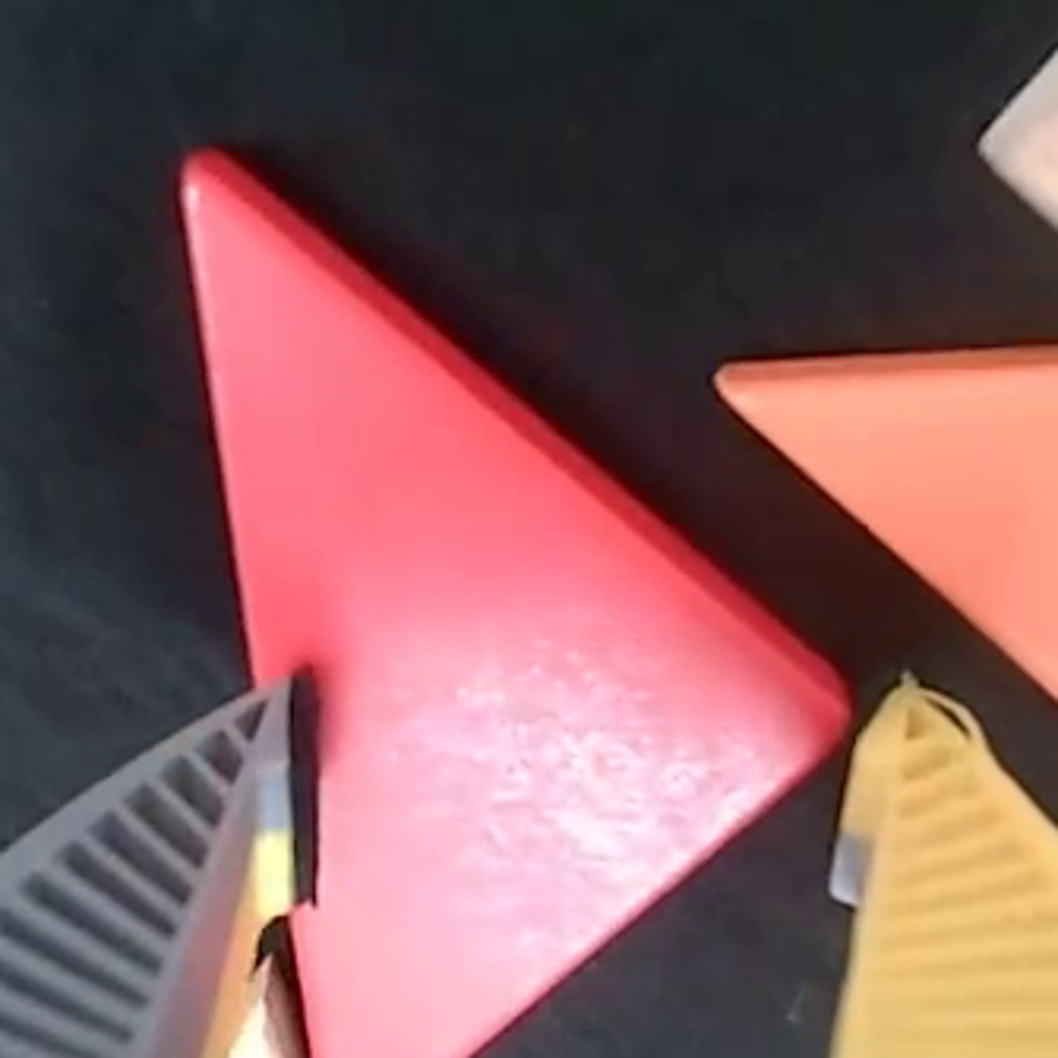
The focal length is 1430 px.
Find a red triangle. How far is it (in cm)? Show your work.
Location: (563, 712)
Edge pixels: (250, 657), (728, 583)
Apparent size = √((728 - 250)² + (657 - 583)²) = 484 px
True size ≈ 4.0 cm
Depth = focal length × true size / apparent size = 1430 × 4.0 / 484 = 11.8 cm
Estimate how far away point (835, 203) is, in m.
0.10
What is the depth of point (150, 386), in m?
0.11
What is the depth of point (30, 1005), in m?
0.09
